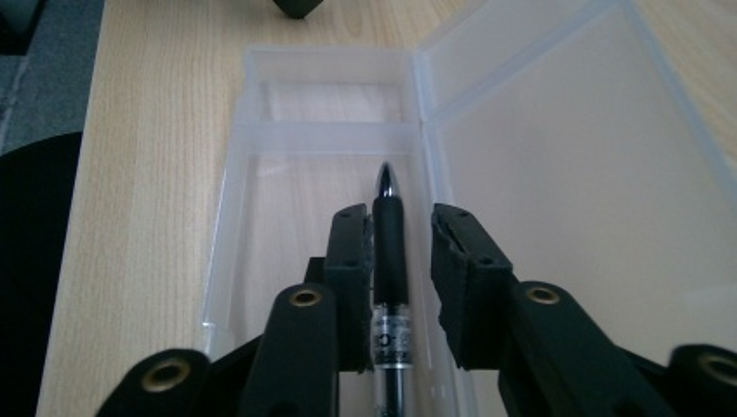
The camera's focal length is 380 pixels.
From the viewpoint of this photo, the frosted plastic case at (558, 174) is 16 cm away.
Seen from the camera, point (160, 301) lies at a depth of 13 cm.
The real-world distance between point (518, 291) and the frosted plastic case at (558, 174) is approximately 11 cm.
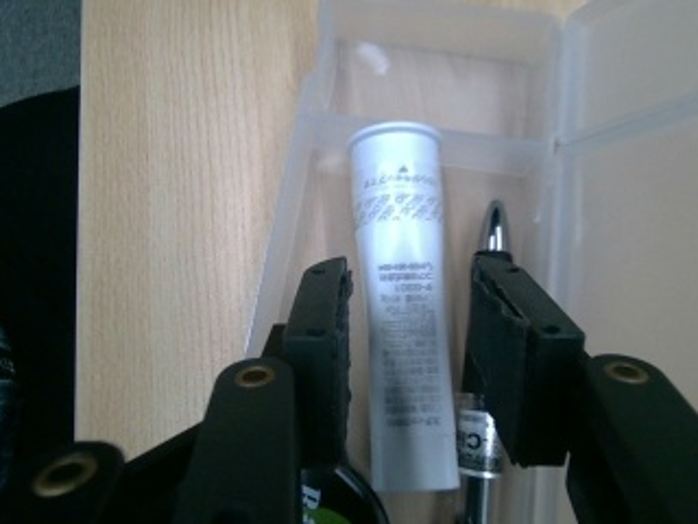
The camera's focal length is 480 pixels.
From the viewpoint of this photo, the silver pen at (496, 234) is 13 cm away.
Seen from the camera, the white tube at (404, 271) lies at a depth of 11 cm.
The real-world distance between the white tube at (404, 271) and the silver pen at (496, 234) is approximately 4 cm.
